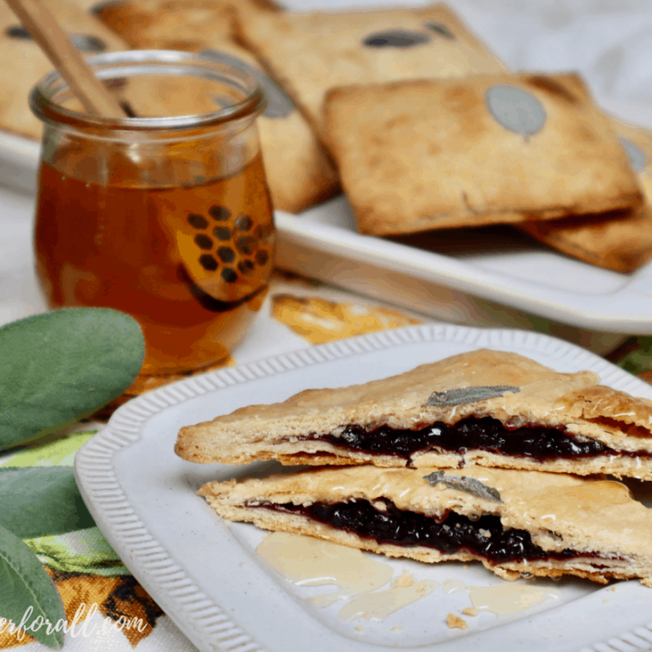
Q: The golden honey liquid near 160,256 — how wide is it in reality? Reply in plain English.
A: Edge to edge, the golden honey liquid near 160,256 spans 6.7 centimetres.
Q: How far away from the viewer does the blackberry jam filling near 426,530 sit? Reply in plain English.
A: The blackberry jam filling near 426,530 has a depth from the camera of 30.0 centimetres.
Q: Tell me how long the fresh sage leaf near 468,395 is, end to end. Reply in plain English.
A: Physically, the fresh sage leaf near 468,395 is about 2.5 centimetres in length.
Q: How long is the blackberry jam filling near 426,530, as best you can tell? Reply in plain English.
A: The longest measurement of the blackberry jam filling near 426,530 is around 8.6 centimetres.
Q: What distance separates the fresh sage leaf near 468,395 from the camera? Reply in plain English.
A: The fresh sage leaf near 468,395 is at a depth of 30.7 centimetres.
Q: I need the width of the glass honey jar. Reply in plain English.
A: From the image, the width of the glass honey jar is estimated at 6.6 centimetres.
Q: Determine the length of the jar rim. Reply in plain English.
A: The estimated length of the jar rim is 6.7 centimetres.
